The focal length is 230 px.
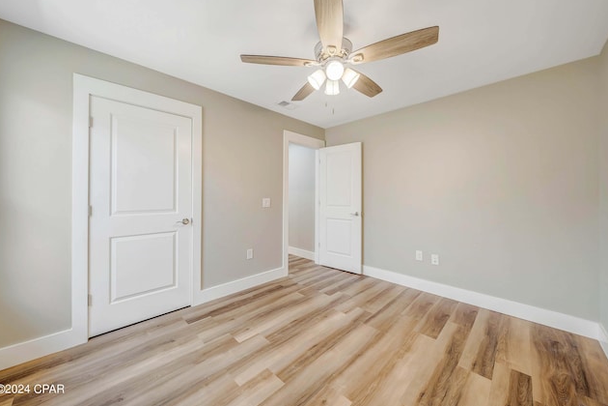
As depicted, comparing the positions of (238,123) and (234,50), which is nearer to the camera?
(234,50)

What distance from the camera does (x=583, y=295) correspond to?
1.99 metres

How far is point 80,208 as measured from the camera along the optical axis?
1.82m

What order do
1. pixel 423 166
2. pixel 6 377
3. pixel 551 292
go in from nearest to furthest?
pixel 6 377 → pixel 551 292 → pixel 423 166

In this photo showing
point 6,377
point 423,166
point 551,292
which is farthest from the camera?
point 423,166

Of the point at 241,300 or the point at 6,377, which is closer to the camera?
the point at 6,377

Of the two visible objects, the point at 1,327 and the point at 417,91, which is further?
the point at 417,91

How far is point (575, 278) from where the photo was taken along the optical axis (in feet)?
6.64

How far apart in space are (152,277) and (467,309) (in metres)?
3.26

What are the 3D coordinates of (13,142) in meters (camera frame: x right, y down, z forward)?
(-2.05, -0.43, 1.59)

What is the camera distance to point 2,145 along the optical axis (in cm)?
155

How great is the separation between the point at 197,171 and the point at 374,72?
6.80 feet

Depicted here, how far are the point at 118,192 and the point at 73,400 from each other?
1.45 metres

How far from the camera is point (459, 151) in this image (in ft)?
8.60

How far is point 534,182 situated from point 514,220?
0.41 meters

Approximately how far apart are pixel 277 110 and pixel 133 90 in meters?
1.64

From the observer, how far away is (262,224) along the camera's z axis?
10.2 ft

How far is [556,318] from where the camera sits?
2088 mm

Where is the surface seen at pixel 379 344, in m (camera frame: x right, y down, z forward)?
(0.62, 1.15, 1.84)

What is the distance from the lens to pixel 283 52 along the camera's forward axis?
6.20 feet

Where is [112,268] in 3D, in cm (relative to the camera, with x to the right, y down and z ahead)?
(-169, 57, 199)

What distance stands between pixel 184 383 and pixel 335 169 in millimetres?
3110

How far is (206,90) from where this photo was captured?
2.52 m
